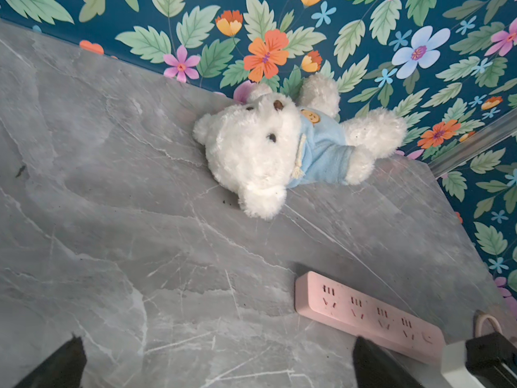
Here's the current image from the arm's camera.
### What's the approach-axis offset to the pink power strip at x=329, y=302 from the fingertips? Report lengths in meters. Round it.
About 0.17 meters, forward only.

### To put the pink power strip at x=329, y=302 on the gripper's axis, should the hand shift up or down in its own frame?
The gripper should go down.

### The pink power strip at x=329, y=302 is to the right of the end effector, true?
yes

